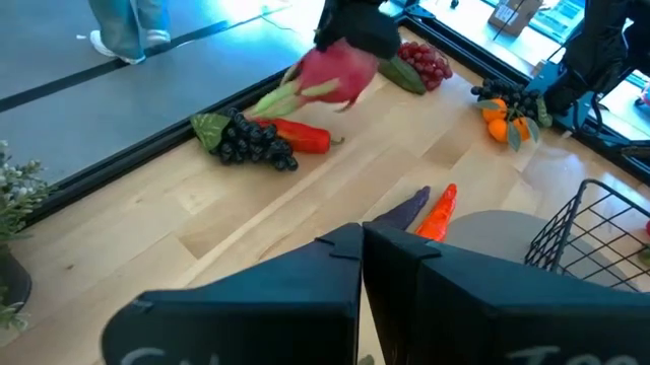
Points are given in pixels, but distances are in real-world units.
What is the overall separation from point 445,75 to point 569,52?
20.6 centimetres

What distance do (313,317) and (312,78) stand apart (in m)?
0.405

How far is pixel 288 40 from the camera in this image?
6.581ft

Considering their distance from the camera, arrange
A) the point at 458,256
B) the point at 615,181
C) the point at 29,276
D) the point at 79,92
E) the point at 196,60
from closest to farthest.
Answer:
the point at 458,256 → the point at 29,276 → the point at 615,181 → the point at 79,92 → the point at 196,60

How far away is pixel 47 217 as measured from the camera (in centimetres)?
34.8

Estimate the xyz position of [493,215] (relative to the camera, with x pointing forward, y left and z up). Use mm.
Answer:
(482, -243, -44)

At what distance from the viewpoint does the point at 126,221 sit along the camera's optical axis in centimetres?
36.4

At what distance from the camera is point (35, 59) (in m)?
1.535

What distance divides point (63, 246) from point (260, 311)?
0.402m

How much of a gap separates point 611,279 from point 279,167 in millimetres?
494

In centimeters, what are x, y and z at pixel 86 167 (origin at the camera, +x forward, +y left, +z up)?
(37.2, 27.5, 2.0)

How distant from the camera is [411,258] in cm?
6.8

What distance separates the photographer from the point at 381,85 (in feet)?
1.955

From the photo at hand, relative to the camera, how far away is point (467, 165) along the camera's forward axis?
52.9cm

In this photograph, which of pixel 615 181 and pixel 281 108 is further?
pixel 615 181

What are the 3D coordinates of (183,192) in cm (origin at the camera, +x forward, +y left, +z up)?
(39.9, 17.5, -0.8)

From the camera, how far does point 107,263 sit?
1.102ft

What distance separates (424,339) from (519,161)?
59.4 cm

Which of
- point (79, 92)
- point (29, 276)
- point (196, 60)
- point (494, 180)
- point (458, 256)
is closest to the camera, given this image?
point (458, 256)

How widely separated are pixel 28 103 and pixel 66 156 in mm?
355

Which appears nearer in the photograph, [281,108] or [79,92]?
[281,108]

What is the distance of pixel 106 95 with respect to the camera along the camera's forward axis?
59.06 inches

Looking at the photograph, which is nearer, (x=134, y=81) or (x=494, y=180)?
(x=494, y=180)
